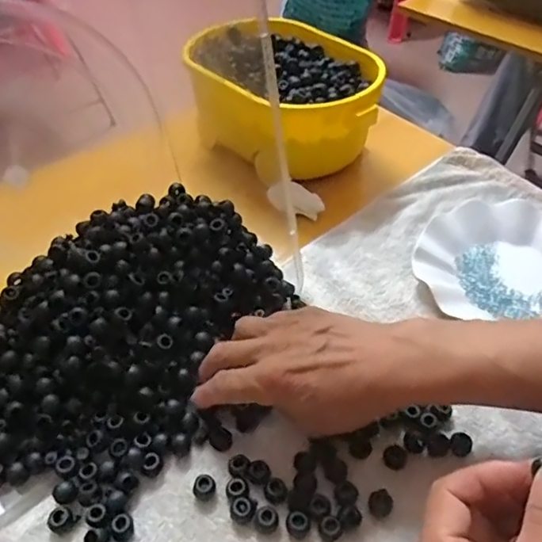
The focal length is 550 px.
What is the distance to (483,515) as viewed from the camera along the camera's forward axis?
0.947 feet

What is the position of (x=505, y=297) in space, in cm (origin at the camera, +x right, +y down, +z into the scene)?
(20.3, 2.3, 47.7)

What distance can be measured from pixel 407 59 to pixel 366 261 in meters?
1.809

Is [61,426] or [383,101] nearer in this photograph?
[61,426]

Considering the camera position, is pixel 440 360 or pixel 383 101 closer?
pixel 440 360

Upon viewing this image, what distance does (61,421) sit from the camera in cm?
38.3

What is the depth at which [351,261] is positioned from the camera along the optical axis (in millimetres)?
522

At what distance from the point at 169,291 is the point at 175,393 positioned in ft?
0.258

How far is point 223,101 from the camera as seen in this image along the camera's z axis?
23.41 inches

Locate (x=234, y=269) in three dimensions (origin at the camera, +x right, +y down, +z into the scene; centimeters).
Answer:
(-3.1, -0.2, 45.7)

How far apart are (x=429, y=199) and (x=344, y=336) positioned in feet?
0.866

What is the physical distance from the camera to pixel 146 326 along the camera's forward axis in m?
0.414

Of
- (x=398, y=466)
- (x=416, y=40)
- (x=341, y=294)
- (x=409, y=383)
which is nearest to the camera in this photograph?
(x=409, y=383)

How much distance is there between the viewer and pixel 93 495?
365 mm

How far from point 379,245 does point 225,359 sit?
22.6 cm

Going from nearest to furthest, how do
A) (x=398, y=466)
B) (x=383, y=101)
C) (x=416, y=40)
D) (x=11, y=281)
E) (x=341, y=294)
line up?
(x=398, y=466), (x=11, y=281), (x=341, y=294), (x=383, y=101), (x=416, y=40)

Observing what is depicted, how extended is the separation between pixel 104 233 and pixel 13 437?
0.164 m

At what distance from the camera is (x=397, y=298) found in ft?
1.614

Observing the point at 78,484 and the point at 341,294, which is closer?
the point at 78,484

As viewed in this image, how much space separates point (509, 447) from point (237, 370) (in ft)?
0.665

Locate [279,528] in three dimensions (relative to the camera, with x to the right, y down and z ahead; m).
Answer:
(0.005, 0.165, 0.352)

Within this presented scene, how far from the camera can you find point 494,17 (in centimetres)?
97.4

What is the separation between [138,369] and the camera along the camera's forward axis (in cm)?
39.9
